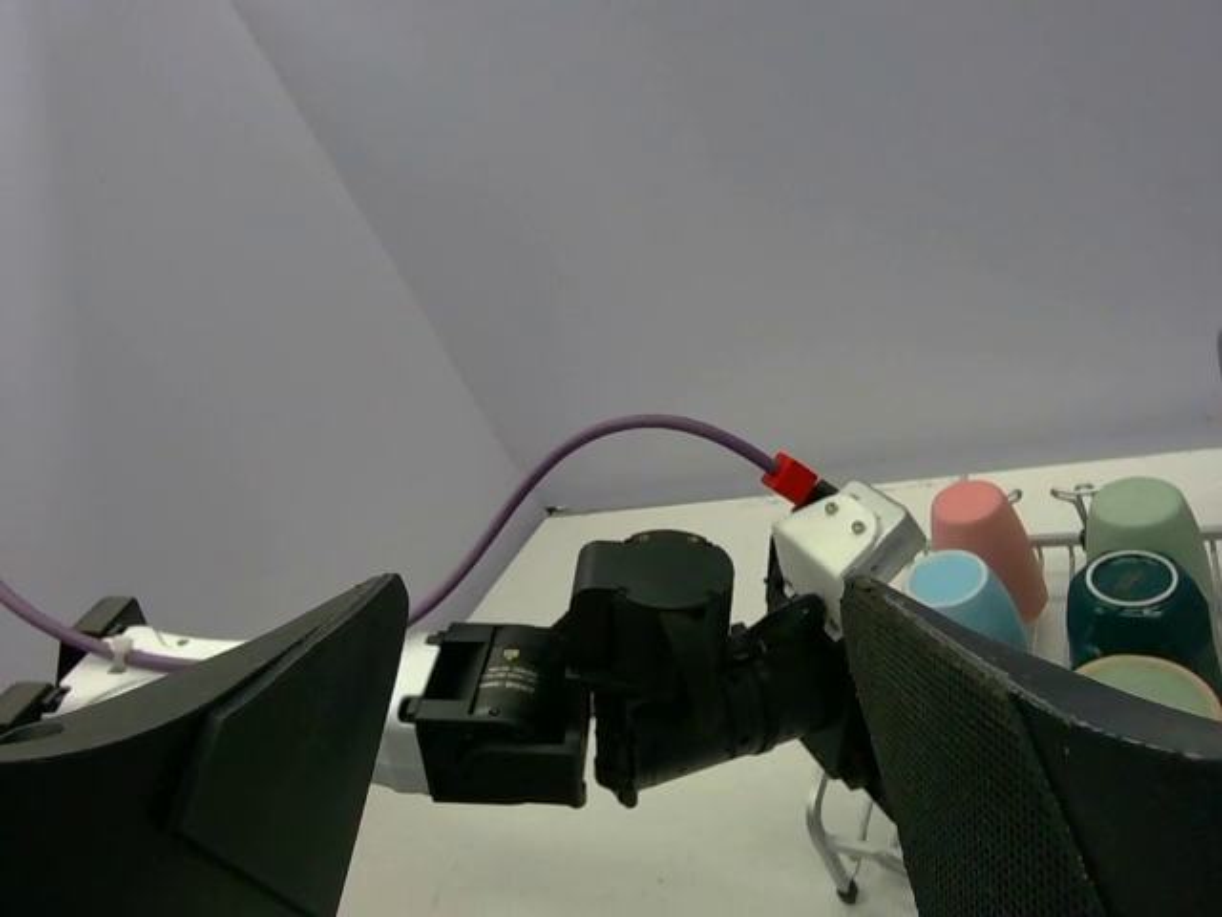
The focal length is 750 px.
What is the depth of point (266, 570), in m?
0.910
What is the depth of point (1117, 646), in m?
0.438
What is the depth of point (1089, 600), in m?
0.449
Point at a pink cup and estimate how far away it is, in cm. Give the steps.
Pixel: (974, 520)
Endpoints: (938, 494), (1045, 583)
Size in pixels = √((1045 − 938)² + (583 − 494)²) = 139 px
True size ≈ 11.2 cm
Distance from the camera = focal length × true size / size in pixels = 750 × 11.2 / 139 = 60.4 cm
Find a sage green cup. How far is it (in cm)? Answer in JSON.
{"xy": [1138, 514], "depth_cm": 48.9}
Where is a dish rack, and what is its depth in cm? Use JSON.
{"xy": [842, 851], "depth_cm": 49.8}
